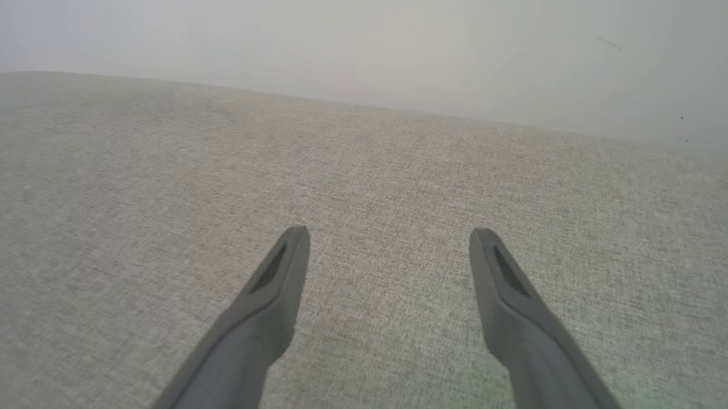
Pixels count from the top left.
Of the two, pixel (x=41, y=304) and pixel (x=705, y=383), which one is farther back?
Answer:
pixel (x=41, y=304)
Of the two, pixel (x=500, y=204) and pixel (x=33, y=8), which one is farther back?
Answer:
pixel (x=33, y=8)
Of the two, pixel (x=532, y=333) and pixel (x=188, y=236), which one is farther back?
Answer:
pixel (x=188, y=236)
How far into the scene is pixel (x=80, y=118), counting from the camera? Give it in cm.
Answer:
29.9
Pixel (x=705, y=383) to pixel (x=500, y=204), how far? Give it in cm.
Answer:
9.8
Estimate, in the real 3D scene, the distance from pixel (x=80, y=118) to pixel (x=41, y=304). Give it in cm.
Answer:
18.8
